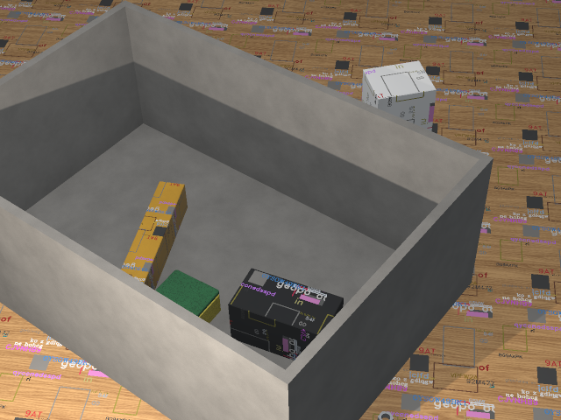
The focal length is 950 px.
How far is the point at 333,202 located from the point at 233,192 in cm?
16.0

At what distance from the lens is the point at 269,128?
52.23 inches

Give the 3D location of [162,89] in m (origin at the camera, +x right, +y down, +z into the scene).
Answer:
(-0.178, -0.182, 1.435)

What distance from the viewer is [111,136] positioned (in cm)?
147.1

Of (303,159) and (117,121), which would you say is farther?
(117,121)

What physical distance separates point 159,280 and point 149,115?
33.2 cm

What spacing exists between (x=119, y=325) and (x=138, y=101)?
52.9cm

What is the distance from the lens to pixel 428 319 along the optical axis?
46.35 inches

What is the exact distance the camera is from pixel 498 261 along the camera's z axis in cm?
129.5

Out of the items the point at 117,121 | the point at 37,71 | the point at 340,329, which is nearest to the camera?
the point at 340,329

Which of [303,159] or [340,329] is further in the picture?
[303,159]

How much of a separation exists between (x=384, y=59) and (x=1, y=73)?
2.172 feet

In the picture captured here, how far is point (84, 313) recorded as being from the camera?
1.101m

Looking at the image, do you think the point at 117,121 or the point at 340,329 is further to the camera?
the point at 117,121

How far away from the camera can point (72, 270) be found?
1051mm

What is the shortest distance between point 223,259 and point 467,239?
337 mm

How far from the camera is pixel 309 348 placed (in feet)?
3.019

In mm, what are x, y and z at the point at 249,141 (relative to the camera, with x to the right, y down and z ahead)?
(-45, -100, 1374)

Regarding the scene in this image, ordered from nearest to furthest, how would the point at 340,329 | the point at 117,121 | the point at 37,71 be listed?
the point at 340,329 < the point at 37,71 < the point at 117,121

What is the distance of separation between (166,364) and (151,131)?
559 mm

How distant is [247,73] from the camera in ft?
4.225

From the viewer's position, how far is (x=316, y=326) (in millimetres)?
1129

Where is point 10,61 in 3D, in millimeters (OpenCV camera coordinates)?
(-473, -261, 1660)
